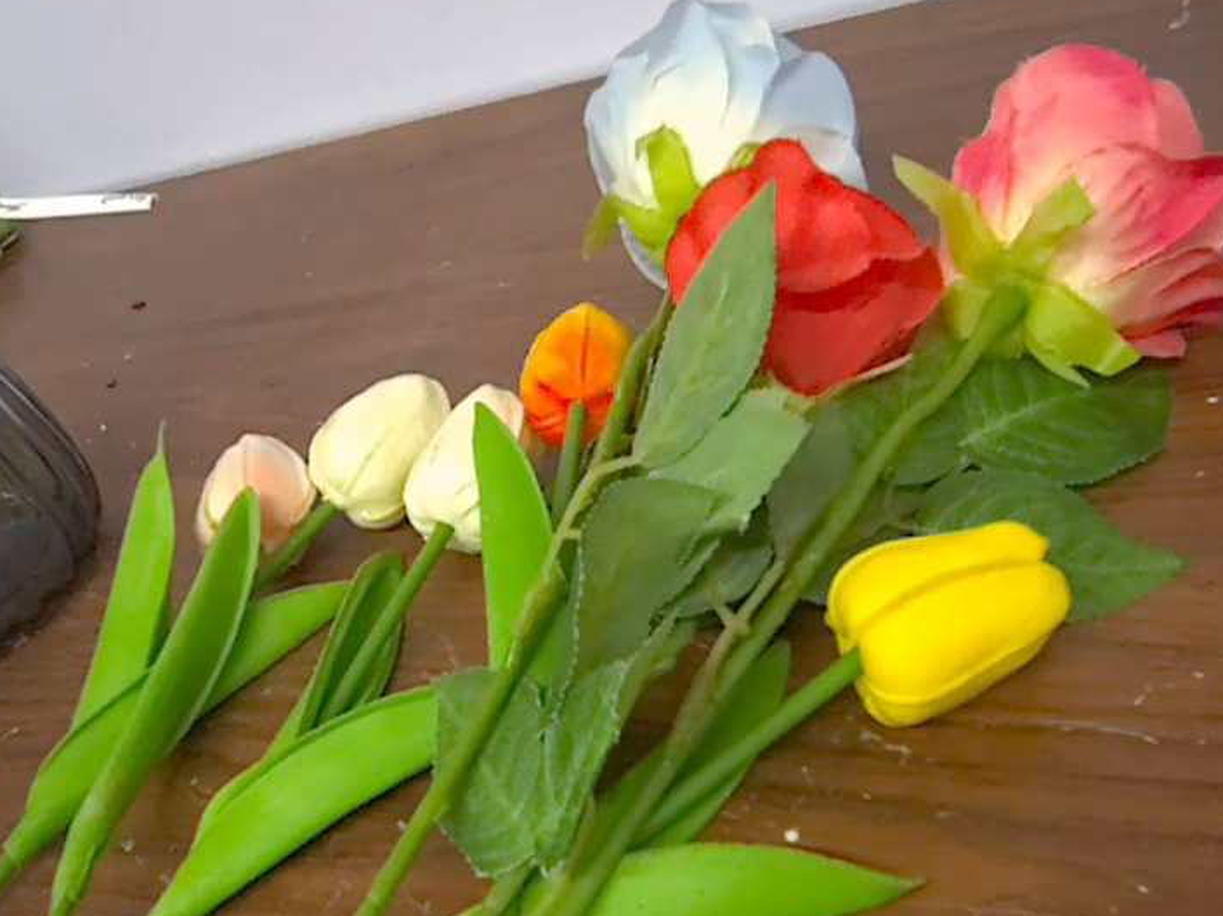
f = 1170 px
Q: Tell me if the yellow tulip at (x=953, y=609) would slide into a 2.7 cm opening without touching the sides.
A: No.
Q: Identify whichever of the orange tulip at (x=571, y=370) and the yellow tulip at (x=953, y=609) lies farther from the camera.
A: The orange tulip.
